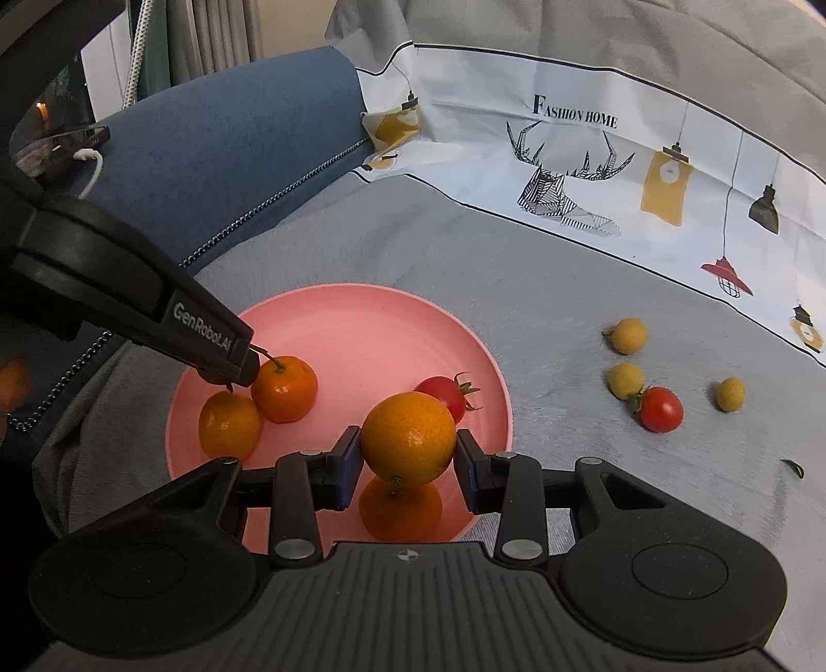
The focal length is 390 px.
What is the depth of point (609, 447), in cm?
21.6
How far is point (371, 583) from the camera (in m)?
0.050
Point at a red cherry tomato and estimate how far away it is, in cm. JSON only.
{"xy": [661, 409], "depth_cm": 21.3}
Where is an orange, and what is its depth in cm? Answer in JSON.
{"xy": [408, 434], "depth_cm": 12.4}
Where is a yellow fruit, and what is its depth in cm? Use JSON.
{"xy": [626, 379], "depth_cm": 23.8}
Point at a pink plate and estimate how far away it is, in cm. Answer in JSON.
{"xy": [371, 341], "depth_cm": 25.9}
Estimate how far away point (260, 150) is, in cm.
31.5
